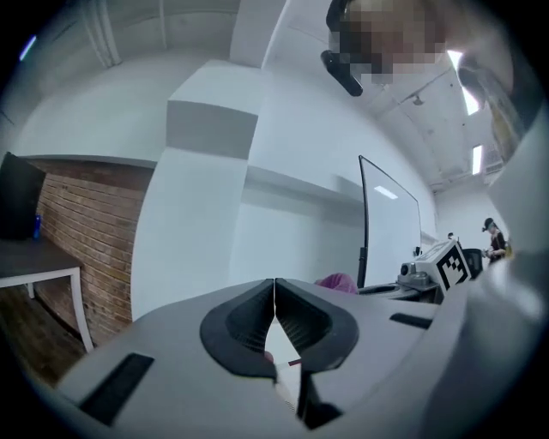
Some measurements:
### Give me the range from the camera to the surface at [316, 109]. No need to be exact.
89cm

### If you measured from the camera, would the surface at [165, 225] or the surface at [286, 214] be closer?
the surface at [165, 225]

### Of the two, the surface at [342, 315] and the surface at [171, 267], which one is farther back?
the surface at [171, 267]

